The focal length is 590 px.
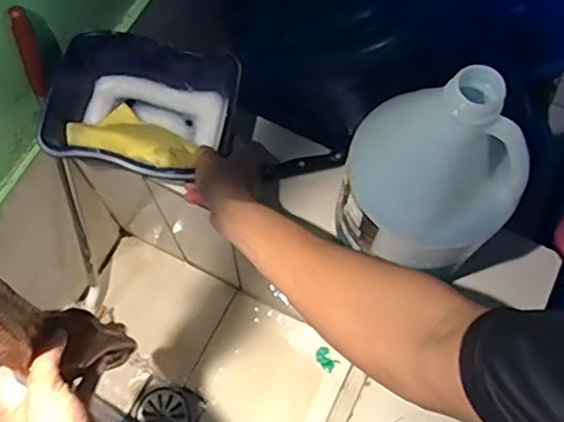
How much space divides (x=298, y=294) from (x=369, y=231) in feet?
0.30

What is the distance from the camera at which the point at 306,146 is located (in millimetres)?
714

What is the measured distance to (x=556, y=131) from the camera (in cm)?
90.9

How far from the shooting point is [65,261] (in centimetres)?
93.2

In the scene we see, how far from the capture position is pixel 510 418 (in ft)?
1.13

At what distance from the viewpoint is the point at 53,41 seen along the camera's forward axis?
2.191 ft

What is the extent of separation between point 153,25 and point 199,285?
440 mm

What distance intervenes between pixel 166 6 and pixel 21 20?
1.129 feet

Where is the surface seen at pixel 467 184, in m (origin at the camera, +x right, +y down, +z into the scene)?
(0.147, -0.021, 0.472)

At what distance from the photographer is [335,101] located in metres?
0.69

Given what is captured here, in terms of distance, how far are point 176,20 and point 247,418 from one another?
0.64 m

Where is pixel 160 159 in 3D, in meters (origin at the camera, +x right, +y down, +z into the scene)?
(-0.127, -0.054, 0.607)

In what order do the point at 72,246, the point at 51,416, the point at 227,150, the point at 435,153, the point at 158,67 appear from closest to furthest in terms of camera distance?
the point at 51,416
the point at 435,153
the point at 227,150
the point at 158,67
the point at 72,246

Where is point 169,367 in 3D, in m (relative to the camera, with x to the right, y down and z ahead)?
(-0.187, 0.261, 0.974)

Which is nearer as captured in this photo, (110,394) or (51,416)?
(51,416)

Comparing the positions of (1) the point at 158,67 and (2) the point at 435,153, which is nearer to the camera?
(2) the point at 435,153

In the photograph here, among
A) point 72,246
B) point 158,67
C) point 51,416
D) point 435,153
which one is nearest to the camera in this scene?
point 51,416

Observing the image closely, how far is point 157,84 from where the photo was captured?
71.4 cm

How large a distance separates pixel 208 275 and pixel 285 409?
0.26m

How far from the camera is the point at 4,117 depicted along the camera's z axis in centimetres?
66.5

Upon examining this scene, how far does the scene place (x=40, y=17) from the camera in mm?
641

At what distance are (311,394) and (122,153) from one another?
52.2cm
